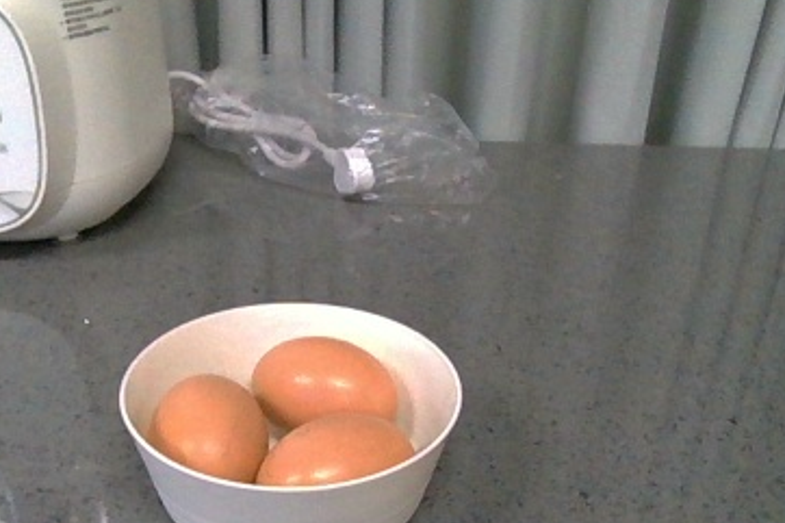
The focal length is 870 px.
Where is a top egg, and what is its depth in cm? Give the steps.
Location: (313, 376)
Edge pixels: (252, 387), (390, 374)
Span in pixels = √((390 - 252)² + (387 - 374)²) = 139 px
Real span ≈ 5.3 cm
Depth = focal length · real span / span in pixels = 870 · 5.3 / 139 = 33.2 cm
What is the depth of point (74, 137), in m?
0.471
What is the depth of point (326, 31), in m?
0.681
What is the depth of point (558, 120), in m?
0.737
